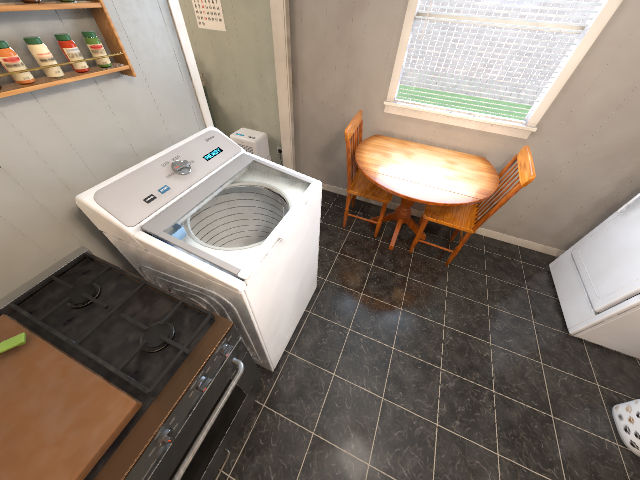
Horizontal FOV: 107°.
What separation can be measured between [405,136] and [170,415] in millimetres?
2266

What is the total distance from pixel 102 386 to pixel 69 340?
0.184m

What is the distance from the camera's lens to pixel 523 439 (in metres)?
1.292

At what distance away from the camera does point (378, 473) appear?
117.9 centimetres

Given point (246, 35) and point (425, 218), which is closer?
point (425, 218)

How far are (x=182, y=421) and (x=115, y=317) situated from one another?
1.222 feet

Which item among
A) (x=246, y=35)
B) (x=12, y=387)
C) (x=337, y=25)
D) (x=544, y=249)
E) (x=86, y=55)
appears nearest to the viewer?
(x=12, y=387)

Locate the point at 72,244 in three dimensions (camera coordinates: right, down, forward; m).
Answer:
(-1.037, 0.019, 0.989)

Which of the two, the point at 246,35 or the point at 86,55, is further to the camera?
the point at 246,35

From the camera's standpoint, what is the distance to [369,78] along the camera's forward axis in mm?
1863

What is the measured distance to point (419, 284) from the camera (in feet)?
6.372

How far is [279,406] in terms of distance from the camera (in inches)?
53.04

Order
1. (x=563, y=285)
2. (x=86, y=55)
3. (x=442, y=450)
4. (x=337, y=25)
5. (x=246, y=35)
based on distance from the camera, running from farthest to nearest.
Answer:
(x=246, y=35), (x=563, y=285), (x=337, y=25), (x=442, y=450), (x=86, y=55)

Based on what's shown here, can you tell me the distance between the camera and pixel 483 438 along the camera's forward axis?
4.226 feet

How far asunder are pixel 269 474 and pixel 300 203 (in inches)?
52.28

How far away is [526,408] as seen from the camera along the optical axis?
1.390 meters

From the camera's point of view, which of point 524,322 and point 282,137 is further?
point 282,137

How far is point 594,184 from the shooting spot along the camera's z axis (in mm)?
1747

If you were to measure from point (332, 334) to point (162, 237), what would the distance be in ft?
4.055

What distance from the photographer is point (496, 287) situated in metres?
1.953

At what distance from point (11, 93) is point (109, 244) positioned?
63.9 cm

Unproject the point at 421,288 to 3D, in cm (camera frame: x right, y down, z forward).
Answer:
(82.4, 39.4, 191.7)

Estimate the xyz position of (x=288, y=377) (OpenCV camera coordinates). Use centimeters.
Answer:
(-19.3, 84.3, 144.8)
